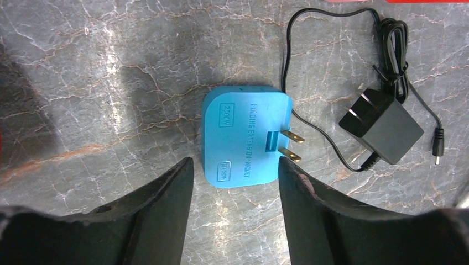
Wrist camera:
Input: How wide does the hand have to open to take the black adapter at 378,121?
Output: That'd be about 0.036 m.
Input: Looking at this photo, what's the depth of the blue plug at 246,111?
Output: Around 0.139 m.
Input: Checking: how far is the black adapter at 378,121 from my camera right now?
Output: I'd estimate 0.158 m.
Input: How far does the blue plug at 246,111 sit from the black adapter at 378,121?
Output: Around 0.090 m, point to point.
